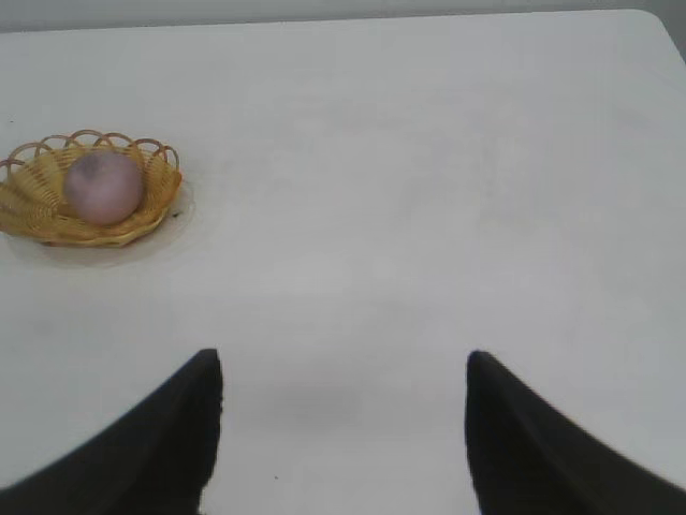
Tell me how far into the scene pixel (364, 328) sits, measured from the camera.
The camera is 15 inches from pixel (364, 328).

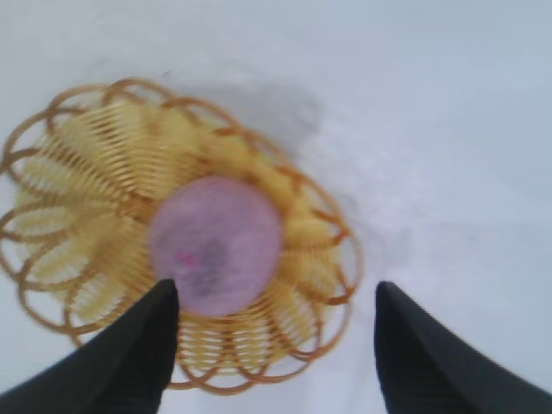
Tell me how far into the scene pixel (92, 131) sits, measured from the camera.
The camera is 9 inches from pixel (92, 131).

